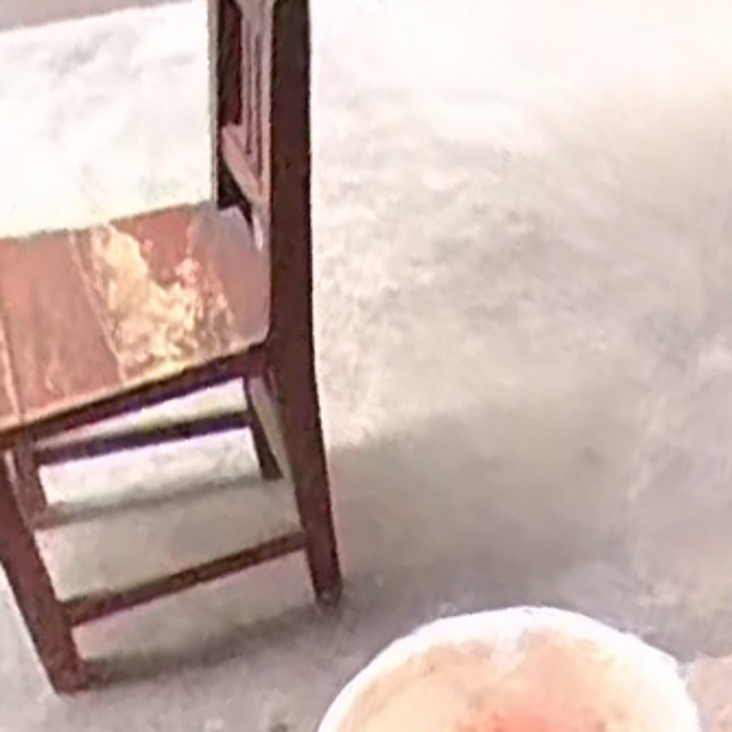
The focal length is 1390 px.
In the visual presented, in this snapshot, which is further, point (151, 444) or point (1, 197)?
point (1, 197)

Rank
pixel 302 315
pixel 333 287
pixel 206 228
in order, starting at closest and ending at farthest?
pixel 302 315 < pixel 206 228 < pixel 333 287

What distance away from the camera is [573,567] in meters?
1.24

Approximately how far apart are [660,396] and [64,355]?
2.001ft

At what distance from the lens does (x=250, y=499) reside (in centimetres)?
141.8

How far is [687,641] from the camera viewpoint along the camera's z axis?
3.872 ft

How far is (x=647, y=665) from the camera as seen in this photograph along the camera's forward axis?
0.86 m

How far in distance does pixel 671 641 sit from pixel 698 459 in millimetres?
189

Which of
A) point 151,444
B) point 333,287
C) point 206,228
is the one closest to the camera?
point 206,228

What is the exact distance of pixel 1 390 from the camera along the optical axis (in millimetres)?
1101

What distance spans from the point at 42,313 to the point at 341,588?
0.35 metres

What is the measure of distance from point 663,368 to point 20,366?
646mm

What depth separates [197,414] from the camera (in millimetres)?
1419

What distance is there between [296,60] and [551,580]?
19.87 inches

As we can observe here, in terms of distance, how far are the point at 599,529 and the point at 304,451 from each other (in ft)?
0.95

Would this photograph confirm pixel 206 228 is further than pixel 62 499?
No

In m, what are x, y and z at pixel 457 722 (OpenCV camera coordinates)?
(0.062, 0.242, 0.927)

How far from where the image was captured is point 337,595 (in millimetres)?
1258

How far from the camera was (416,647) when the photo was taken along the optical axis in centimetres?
89.0

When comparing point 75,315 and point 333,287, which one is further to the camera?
point 333,287

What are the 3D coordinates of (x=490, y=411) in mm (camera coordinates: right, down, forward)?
(130, 48, 1449)

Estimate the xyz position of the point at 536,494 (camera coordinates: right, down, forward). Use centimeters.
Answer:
(15.9, 12.0, 128.7)

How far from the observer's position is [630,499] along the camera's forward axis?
1.28m
